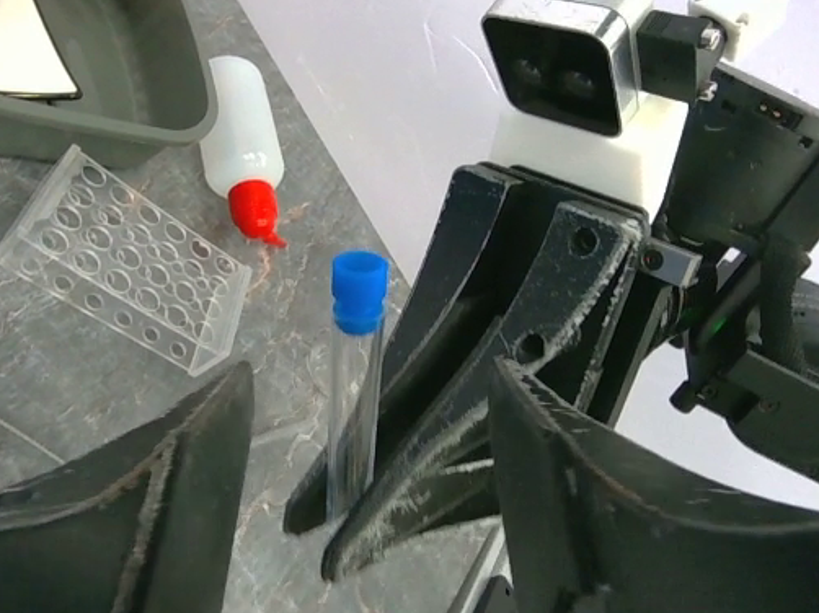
Input: Would the grey tray at <128, 44> be on the right or left hand side of a person facing the camera head-on?
Output: right
Input: Rotating the image by a half turn, which half holds the red-capped squeeze bottle at <243, 162>, right or left?
Output: right
Input: Should someone behind the camera, looking the same way, grab the red-capped squeeze bottle at <243, 162> with their right or left hand to avoid reaching across their body?
Output: left
Input: To centre the grey tray at <128, 44> in a zoomed-in view, which direction should the image itself be dragged, right or left?
Output: right
